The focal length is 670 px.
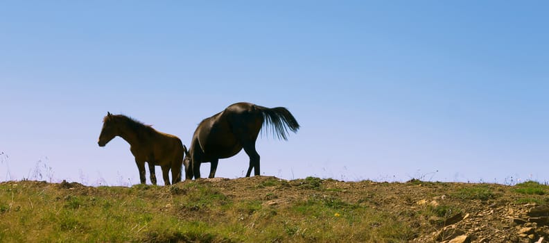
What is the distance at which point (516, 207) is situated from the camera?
39.6 ft

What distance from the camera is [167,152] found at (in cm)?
2027

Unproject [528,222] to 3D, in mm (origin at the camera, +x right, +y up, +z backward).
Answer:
(4306, -1710, -11438)

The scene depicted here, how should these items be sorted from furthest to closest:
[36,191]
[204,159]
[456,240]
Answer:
[204,159], [36,191], [456,240]

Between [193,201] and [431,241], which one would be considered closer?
[431,241]

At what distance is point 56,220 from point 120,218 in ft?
3.20

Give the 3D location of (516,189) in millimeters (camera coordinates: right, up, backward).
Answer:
(4979, -1403, -13867)

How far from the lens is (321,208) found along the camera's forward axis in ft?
40.7

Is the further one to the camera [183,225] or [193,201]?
[193,201]

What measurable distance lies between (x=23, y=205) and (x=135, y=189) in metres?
3.38

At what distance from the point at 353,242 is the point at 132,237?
11.2 feet

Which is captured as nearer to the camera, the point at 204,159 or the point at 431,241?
the point at 431,241

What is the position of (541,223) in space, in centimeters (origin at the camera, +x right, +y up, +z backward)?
(458, -174, -1155)

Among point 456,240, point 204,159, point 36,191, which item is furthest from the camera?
point 204,159

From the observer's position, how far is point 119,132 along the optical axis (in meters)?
19.5

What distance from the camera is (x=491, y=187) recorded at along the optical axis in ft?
46.6

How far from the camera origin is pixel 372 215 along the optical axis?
468 inches

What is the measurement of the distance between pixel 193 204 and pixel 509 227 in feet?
18.5

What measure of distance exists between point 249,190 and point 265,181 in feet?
2.90

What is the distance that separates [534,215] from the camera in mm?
11703

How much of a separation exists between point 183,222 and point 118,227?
1.17m

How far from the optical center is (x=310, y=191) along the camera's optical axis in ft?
46.2

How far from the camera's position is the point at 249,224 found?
11352 mm
